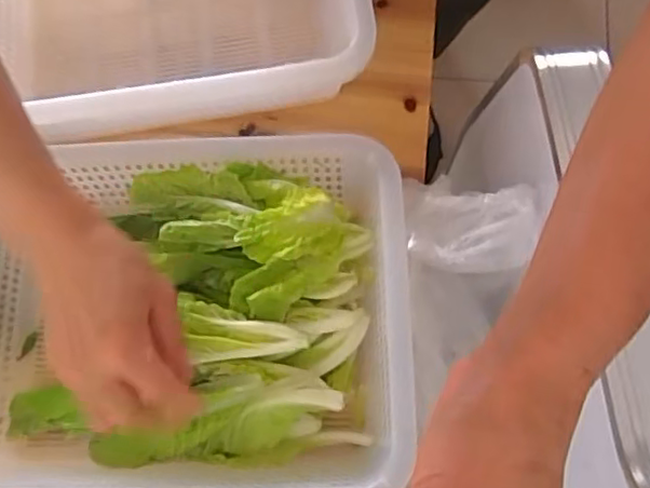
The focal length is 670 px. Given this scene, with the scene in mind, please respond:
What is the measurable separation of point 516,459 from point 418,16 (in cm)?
46.4

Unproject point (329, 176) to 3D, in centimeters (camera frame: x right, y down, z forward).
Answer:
(0.4, -5.0, 49.5)

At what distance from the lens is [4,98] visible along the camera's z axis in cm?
35.9

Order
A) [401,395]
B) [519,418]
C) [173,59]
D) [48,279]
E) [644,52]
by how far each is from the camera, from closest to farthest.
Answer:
[519,418] < [644,52] < [48,279] < [401,395] < [173,59]

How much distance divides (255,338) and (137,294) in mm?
100

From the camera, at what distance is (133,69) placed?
1.910 feet

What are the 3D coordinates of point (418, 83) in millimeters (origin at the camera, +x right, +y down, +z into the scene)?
(80, -138, 572)

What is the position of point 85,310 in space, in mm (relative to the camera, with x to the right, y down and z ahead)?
(-124, 34, 346)

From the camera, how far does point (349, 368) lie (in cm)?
49.8

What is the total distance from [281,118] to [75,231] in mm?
258

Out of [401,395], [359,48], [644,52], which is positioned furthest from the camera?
[359,48]

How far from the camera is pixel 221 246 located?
1.515 feet

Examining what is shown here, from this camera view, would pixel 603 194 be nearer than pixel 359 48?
Yes

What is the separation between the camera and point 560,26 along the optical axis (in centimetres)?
124.3

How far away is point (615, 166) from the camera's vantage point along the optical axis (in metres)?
0.243

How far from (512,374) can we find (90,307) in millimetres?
223

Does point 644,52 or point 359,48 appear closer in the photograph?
point 644,52

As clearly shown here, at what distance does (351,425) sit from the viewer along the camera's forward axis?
49.4cm

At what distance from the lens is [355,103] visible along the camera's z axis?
566mm

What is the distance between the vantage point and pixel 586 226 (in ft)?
0.798

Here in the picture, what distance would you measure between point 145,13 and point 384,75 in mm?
222

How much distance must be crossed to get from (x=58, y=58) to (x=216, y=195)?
0.238 metres

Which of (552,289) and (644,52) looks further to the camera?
(644,52)
